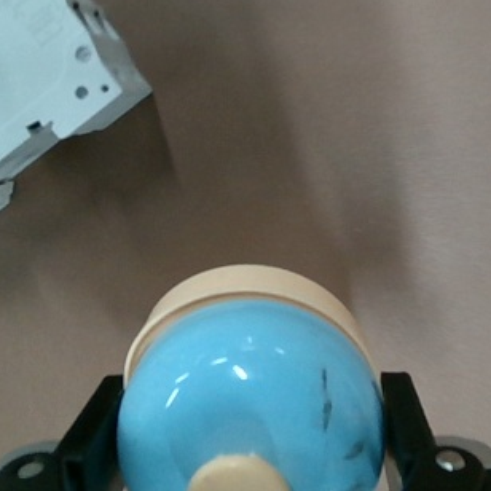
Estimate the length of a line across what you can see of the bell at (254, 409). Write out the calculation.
True size ≈ 5.4 cm
Endpoints: (120, 409), (381, 409)
Size in pixels = 381 − 120 = 261 px
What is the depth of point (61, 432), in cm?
20.0
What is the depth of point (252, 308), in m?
0.130
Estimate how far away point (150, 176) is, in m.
0.189
